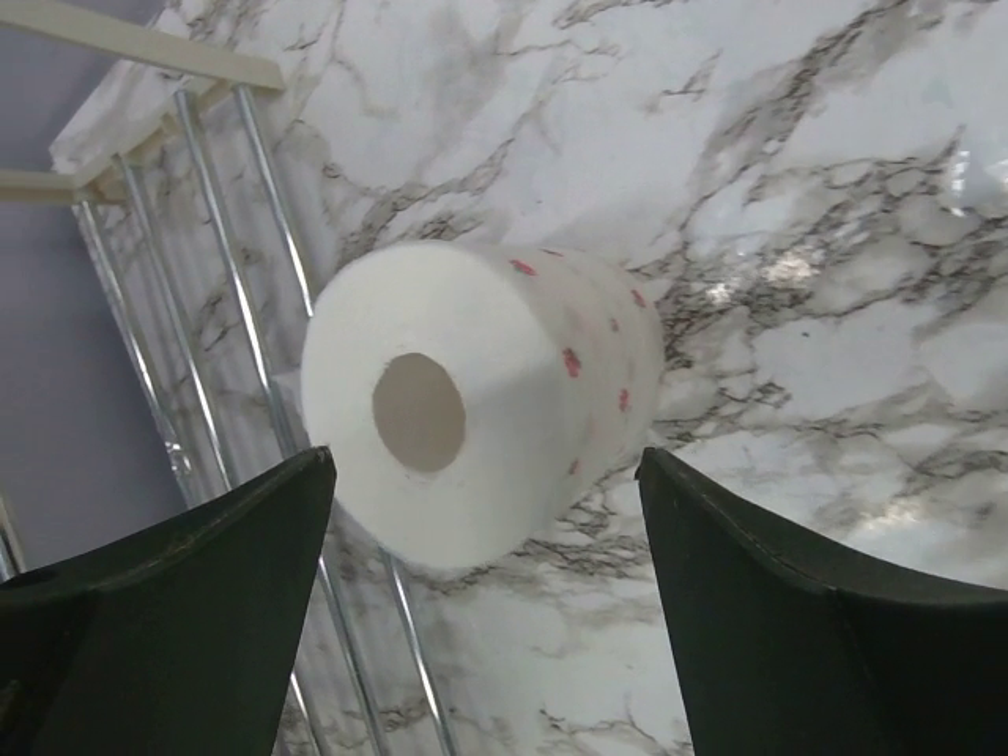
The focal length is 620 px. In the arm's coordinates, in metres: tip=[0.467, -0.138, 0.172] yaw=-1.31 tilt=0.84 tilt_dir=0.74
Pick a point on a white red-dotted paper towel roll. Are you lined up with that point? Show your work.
White red-dotted paper towel roll: at (481, 378)
Where the gripper would land if it went straight down: (542, 433)
Offset right in the picture ≈ -0.019 m
Offset up in the picture ≈ 0.015 m
Picture right, in the arm's axes = (cos(yaw), sin(yaw)) = (cos(-1.31), sin(-1.31)) = (0.258, -0.966)
Picture up, in the arm's axes = (-sin(yaw), cos(yaw)) = (0.966, 0.258)
Move = offset right × picture right + offset up × picture up = -0.019 × (0.258, -0.966) + 0.015 × (0.966, 0.258) = (0.010, 0.022) m
Target = tip + move = (0.467, -0.138) + (0.010, 0.022) = (0.477, -0.116) m
Length of the move = √(0.010² + 0.022²) = 0.024 m
Lined up (within 0.02 m)? 0.024 ≥ 0.02, so no
